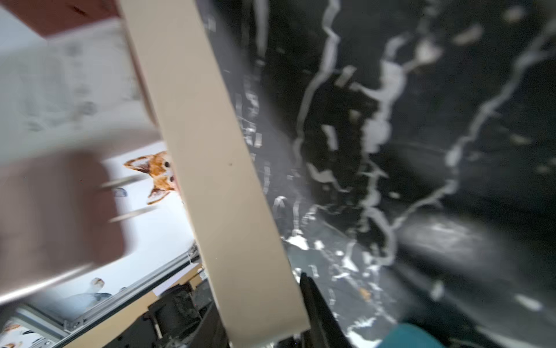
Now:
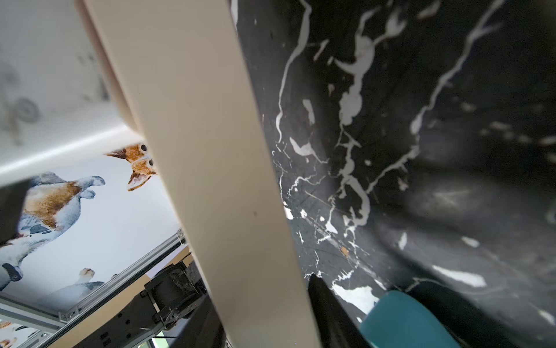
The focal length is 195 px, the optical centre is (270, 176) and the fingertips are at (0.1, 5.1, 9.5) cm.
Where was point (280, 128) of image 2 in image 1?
[298, 153]
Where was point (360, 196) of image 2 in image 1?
[385, 232]
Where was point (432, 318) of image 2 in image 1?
out of view
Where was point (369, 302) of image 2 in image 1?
out of view
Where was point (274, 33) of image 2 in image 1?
[294, 60]
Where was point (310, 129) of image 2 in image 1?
[331, 155]
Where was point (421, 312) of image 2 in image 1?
out of view
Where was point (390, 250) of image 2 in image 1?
[420, 300]
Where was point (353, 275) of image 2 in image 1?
[374, 324]
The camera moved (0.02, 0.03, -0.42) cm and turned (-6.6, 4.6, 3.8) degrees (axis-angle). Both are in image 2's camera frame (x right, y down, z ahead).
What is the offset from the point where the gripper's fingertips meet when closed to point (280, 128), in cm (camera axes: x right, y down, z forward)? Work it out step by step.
Match in image 1: (298, 153)
Lens distortion: small
Corrected for the turn = (298, 153) rotated by (6.6, -4.6, -3.8) degrees = (280, 129)
Disparity in y = 129 - 128 = 1 px, too small to triangulate
Depth by eye ~ 11.1 cm
Right of the camera = (x - centre x) * depth / focal length = (280 - 270) * 11.1 / 195 = 0.6 cm
Down from the camera = (y - centre y) * depth / focal length = (128 - 176) * 11.1 / 195 = -2.7 cm
From the fingertips = (right, down, depth) - fingertips = (0.6, -2.7, 11.1) - (0.1, 5.1, 9.5) = (0.5, -7.8, 1.6) cm
Between the fingers? no
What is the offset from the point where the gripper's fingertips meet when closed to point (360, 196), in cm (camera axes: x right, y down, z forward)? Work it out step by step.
Match in image 1: (385, 232)
Lens distortion: small
Corrected for the turn = (385, 232) rotated by (6.6, -4.6, -3.8) degrees = (365, 200)
Disparity in x = 365 - 360 = 5 px, too small to triangulate
Depth by eye ~ 9.4 cm
Right of the camera = (x - centre x) * depth / focal length = (360 - 270) * 9.4 / 195 = 4.3 cm
Down from the camera = (y - centre y) * depth / focal length = (196 - 176) * 9.4 / 195 = 1.0 cm
From the fingertips = (right, down, depth) - fingertips = (4.3, 1.0, 9.4) - (0.1, 5.1, 9.5) = (4.2, -4.1, -0.1) cm
Between the fingers? no
